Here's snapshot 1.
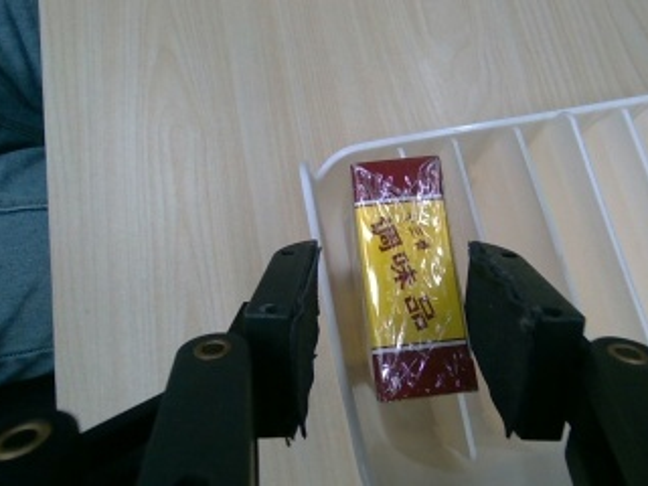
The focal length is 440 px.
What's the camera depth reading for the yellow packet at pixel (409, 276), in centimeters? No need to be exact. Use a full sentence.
The yellow packet at pixel (409, 276) appears at a camera distance of 12 cm.

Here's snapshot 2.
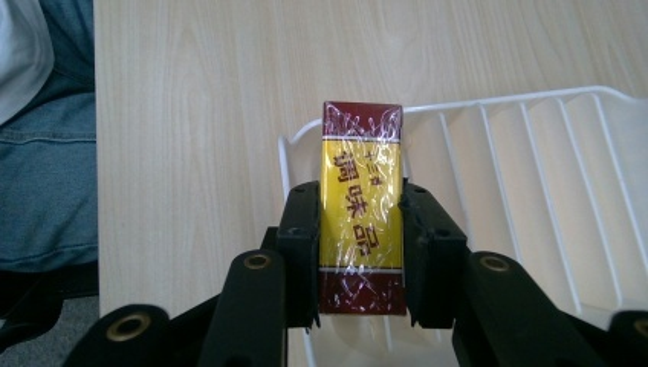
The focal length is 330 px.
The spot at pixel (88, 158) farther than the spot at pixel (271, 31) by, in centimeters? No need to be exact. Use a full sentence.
Subtracting the depth of the spot at pixel (271, 31) from that of the spot at pixel (88, 158) gives 6 cm.

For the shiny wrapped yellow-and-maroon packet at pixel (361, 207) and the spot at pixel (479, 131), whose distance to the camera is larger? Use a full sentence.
Of the shiny wrapped yellow-and-maroon packet at pixel (361, 207) and the spot at pixel (479, 131), the one with the larger depth is the spot at pixel (479, 131).

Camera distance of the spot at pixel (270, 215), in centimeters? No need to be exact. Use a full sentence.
The camera is separated from the spot at pixel (270, 215) by 24 cm.

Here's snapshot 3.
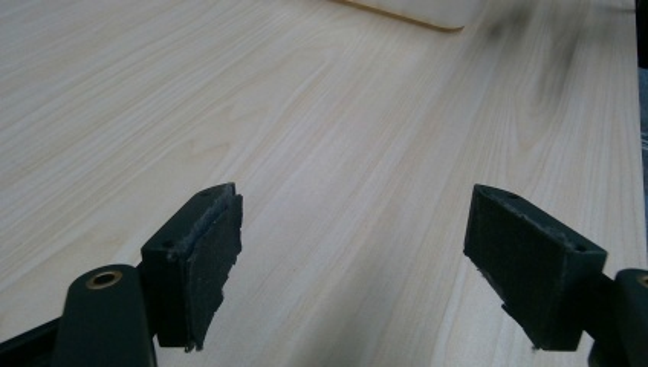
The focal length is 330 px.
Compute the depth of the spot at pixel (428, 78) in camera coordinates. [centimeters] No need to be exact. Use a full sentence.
The distance from the camera to the spot at pixel (428, 78) is 26 cm.

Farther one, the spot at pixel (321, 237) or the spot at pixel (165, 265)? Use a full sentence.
In this photo, of the spot at pixel (321, 237) and the spot at pixel (165, 265), the more distant one is the spot at pixel (321, 237).

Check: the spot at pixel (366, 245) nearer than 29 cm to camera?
Yes.

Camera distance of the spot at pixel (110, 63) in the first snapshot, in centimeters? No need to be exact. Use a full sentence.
The distance between the lens and the spot at pixel (110, 63) in the first snapshot is 26 cm.

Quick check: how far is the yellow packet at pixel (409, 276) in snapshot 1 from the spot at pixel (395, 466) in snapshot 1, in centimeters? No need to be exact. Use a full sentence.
Going straight from the yellow packet at pixel (409, 276) in snapshot 1 to the spot at pixel (395, 466) in snapshot 1 covers 13 cm.

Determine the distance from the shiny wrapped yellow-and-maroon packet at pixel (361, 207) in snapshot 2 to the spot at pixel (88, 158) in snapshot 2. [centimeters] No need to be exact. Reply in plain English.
Straight-line distance, the shiny wrapped yellow-and-maroon packet at pixel (361, 207) in snapshot 2 to the spot at pixel (88, 158) in snapshot 2: 34 cm.

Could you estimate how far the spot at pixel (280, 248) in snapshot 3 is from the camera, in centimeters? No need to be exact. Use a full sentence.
The camera sees the spot at pixel (280, 248) in snapshot 3 at a depth of 17 cm.

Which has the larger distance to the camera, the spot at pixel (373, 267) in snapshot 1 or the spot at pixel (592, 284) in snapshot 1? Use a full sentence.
Comparing how far the spot at pixel (373, 267) in snapshot 1 and the spot at pixel (592, 284) in snapshot 1 are from the camera, the farther is the spot at pixel (592, 284) in snapshot 1.

